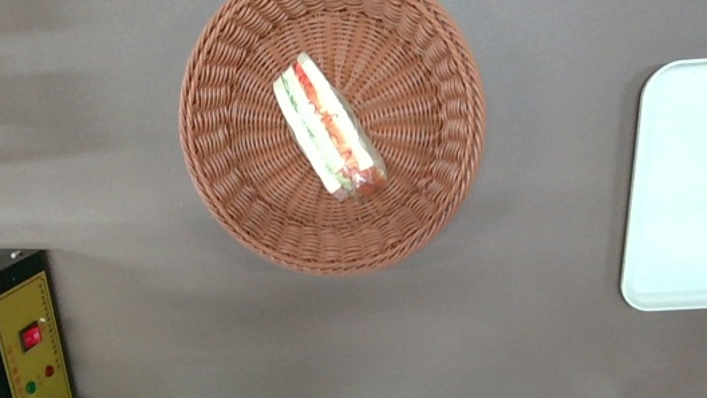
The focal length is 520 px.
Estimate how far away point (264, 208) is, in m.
0.56
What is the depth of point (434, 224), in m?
0.52
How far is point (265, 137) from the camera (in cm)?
54.6
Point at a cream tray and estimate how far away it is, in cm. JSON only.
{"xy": [703, 177], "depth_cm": 54.1}
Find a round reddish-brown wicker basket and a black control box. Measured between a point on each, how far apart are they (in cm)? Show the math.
Round reddish-brown wicker basket: pixel (236, 192), depth: about 55.1 cm
Black control box: pixel (28, 365), depth: about 58.1 cm
Offset in the image plane: about 30.7 cm
Depth offset = 58.1 - 55.1 = 3.0 cm
Distance = sqrt(offset in the image plane^2 + depth offset^2) = sqrt(30.7^2 + 3.0^2) = 30.8 cm
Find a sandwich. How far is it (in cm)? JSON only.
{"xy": [330, 126], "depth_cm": 45.3}
